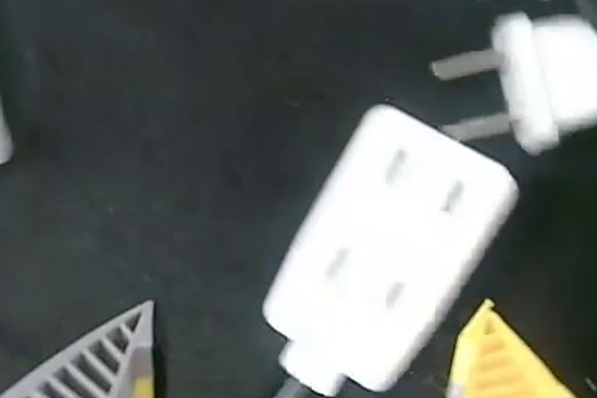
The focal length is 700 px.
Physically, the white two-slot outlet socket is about 1.9 inches in length.
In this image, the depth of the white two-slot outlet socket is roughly 5.3 inches.
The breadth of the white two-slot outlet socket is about 1.2 inches.
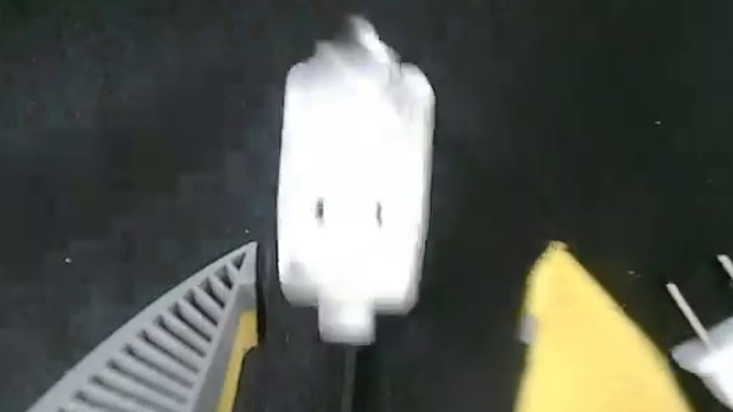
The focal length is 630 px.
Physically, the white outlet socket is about 2.8 inches in length.
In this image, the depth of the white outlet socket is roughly 4.9 inches.
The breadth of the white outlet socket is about 1.2 inches.
